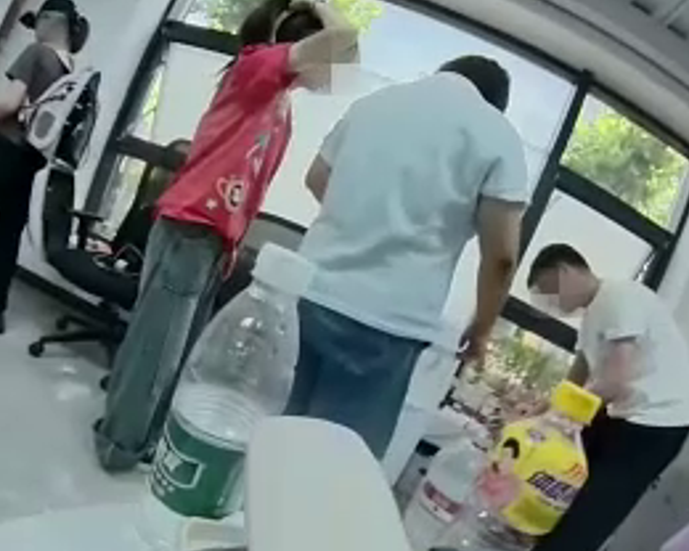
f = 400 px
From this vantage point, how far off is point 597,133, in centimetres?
Approx. 231.1 centimetres
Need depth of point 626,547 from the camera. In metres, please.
Approx. 1.479 metres
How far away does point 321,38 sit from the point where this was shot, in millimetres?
Approx. 1002 millimetres
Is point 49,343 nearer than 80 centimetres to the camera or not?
No
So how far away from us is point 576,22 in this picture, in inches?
Approx. 78.7 inches
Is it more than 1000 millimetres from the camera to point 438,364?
Yes
